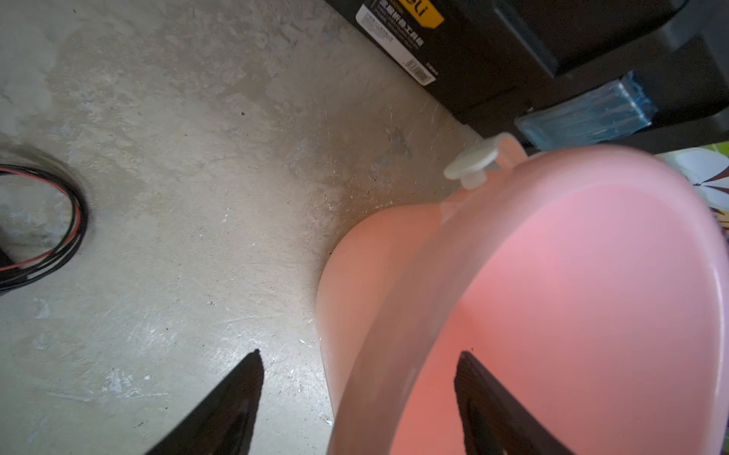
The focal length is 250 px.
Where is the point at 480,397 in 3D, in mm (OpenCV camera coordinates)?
(34, 46, 73)

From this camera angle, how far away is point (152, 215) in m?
0.196

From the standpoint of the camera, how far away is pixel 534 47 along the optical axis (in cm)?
16.1

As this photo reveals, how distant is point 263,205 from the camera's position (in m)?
0.222

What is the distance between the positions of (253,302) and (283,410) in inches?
4.12

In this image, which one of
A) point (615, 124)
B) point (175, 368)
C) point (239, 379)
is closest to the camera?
point (239, 379)

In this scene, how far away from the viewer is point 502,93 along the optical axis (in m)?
0.208

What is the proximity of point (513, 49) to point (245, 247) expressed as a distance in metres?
0.241

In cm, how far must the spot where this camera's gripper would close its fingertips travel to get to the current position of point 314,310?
15.8

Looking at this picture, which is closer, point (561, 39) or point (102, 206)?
point (561, 39)

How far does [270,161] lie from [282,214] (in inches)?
1.72

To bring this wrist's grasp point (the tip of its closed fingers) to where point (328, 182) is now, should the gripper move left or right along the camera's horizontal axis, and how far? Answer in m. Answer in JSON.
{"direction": "left", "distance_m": 0.032}

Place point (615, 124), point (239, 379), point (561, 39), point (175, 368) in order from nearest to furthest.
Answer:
point (239, 379) < point (561, 39) < point (615, 124) < point (175, 368)

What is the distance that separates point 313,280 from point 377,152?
133 millimetres

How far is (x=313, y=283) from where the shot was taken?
24.2 centimetres

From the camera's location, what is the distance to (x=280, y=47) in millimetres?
217

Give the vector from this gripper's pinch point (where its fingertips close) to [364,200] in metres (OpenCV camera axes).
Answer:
(0.002, -0.072, 0.158)

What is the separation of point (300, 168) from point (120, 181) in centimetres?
13.2

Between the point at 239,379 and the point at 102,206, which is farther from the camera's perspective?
the point at 102,206

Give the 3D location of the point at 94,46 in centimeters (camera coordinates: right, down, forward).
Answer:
(-18.7, -11.7, 17.8)

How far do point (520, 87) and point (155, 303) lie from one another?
12.67 inches

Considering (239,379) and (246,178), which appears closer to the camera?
(239,379)

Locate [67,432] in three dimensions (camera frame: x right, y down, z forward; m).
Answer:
(-0.219, 0.146, 0.189)

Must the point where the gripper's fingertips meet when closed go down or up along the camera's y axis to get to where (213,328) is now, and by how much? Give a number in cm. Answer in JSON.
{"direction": "down", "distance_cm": 3.3}

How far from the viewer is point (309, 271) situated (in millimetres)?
240

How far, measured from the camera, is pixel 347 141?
0.796 feet

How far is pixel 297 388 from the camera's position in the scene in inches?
9.62
